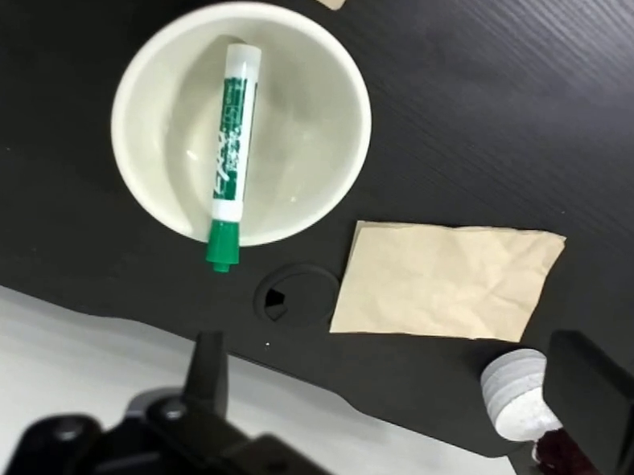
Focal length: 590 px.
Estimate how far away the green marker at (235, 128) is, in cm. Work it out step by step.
Actual size: about 12.3 cm
Edge pixels: (220, 272), (245, 44)
Size in pixels = sqrt((245 - 220)^2 + (272 - 44)^2) = 229 px
Depth = focal length * actual size / size in pixels = 590 * 12.3 / 229 = 31.7 cm
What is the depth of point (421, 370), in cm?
53.8
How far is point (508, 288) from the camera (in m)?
0.482
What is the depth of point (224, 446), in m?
0.098
